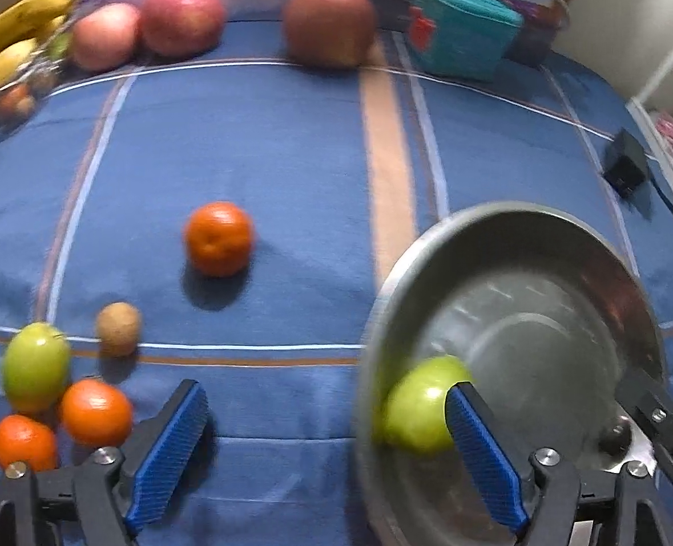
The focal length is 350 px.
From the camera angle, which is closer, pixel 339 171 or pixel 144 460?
pixel 144 460

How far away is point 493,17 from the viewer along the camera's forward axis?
8.21 inches

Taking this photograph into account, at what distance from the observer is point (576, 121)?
29.2 centimetres

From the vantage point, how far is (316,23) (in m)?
0.21

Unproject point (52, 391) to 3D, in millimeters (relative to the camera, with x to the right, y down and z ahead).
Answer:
(-144, 59, 127)

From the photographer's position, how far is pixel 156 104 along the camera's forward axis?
220 mm

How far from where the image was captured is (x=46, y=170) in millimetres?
190

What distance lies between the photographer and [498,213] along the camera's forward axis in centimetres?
18.0

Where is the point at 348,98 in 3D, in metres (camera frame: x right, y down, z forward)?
(0.010, -0.131, 0.239)

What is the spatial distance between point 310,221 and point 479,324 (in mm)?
114

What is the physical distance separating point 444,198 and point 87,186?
239 mm

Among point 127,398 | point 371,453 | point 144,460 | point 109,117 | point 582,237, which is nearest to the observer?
point 144,460

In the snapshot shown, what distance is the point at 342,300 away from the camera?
182 millimetres

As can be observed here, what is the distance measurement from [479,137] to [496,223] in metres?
0.10

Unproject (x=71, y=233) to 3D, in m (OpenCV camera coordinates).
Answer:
(-0.168, -0.027, 0.176)

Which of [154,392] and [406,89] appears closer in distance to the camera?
[154,392]

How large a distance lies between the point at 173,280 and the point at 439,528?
196 mm

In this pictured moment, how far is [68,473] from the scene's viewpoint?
2.28 inches

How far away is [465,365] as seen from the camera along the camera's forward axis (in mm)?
181

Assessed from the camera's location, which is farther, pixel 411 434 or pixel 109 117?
pixel 109 117

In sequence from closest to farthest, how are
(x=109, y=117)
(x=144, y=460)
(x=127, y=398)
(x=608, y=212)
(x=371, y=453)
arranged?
1. (x=144, y=460)
2. (x=371, y=453)
3. (x=127, y=398)
4. (x=109, y=117)
5. (x=608, y=212)

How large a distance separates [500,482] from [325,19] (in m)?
0.28

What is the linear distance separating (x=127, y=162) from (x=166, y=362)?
0.14m
